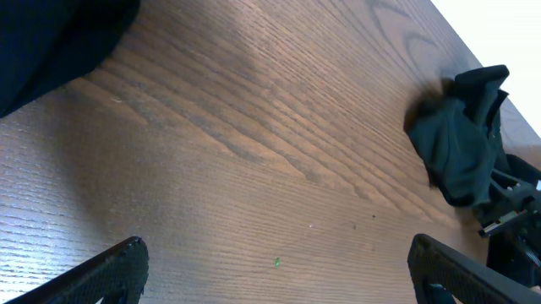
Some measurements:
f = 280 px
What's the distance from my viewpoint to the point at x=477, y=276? That's 6.4 cm.
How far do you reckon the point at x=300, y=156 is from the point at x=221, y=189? Around 9.3 cm.
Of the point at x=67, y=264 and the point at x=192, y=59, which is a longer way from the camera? the point at x=192, y=59
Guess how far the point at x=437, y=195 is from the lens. Its depth is about 45.4 cm.
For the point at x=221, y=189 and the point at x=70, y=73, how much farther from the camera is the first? Depth difference is 6.5 cm.
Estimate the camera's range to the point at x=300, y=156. Maybe 28.6 cm.
